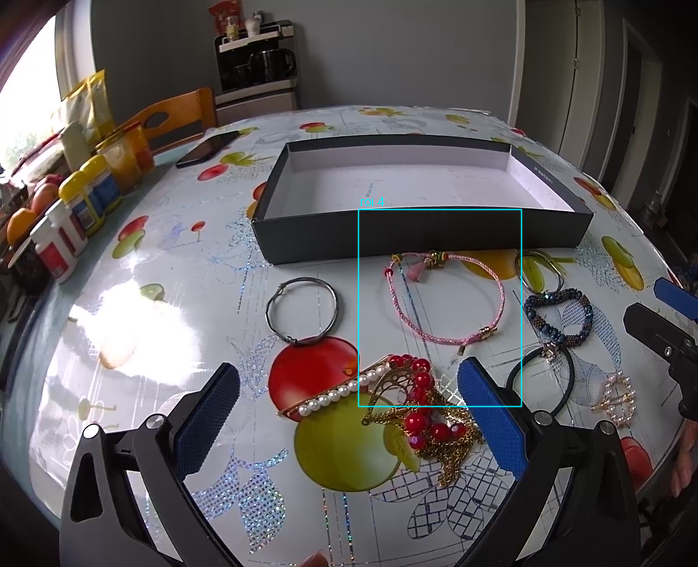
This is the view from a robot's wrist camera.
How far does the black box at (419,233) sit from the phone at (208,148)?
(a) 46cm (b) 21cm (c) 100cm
a
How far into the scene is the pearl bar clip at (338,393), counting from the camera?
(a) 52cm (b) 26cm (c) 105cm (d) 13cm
d
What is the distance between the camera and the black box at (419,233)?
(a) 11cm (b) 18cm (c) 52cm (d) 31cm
b
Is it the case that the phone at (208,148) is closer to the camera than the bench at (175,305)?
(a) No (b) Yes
a
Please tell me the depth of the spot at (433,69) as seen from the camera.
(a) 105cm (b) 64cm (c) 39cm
a
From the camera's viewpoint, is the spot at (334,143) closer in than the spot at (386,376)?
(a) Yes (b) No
b
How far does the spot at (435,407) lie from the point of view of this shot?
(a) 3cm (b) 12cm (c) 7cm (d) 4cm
b
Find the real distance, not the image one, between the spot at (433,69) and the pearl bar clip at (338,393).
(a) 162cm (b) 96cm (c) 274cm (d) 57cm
a
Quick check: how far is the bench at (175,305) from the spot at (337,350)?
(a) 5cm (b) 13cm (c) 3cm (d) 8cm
b
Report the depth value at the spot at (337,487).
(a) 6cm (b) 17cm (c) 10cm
c
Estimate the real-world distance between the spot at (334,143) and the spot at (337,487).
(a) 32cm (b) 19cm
a
